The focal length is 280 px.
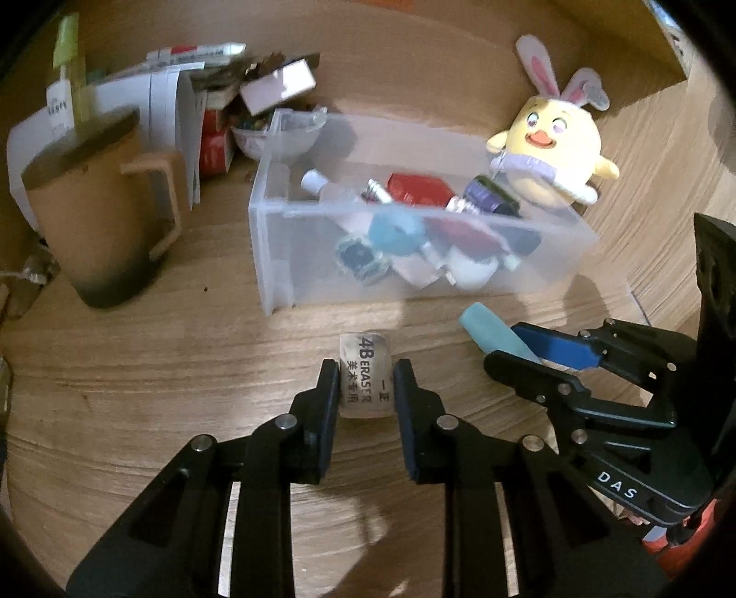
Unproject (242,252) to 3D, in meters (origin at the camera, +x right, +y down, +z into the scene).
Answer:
(-0.093, -0.034, 0.195)

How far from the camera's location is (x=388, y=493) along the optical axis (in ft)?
0.371

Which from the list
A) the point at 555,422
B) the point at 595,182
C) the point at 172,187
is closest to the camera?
the point at 555,422

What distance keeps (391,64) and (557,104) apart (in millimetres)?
240

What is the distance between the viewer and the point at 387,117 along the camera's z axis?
338 millimetres

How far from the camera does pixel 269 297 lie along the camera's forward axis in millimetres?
155

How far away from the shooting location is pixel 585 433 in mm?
76

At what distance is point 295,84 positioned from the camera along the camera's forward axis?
0.218 meters

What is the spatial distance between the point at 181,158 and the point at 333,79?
0.866 feet

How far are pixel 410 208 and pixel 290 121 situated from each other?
165 millimetres

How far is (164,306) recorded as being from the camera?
15.3cm

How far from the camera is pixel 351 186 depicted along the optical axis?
278mm

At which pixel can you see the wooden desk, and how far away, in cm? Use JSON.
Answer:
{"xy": [138, 368], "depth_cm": 12.3}

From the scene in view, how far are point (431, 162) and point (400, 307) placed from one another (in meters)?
0.176

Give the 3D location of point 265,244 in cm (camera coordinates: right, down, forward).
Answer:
(-4.7, -2.5, 12.3)

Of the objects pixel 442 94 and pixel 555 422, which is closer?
pixel 555 422

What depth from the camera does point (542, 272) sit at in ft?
0.668

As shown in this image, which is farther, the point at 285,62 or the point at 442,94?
the point at 442,94

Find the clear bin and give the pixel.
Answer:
[460, 280]
